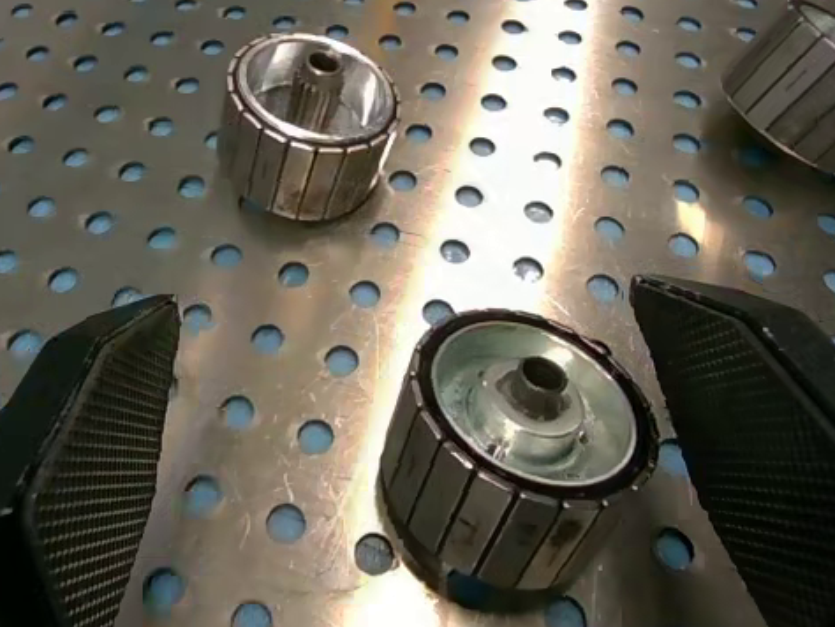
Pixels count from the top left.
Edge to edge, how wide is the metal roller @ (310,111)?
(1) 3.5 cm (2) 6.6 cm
1
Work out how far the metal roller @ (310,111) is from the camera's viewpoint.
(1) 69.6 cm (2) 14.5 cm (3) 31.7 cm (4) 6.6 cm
2
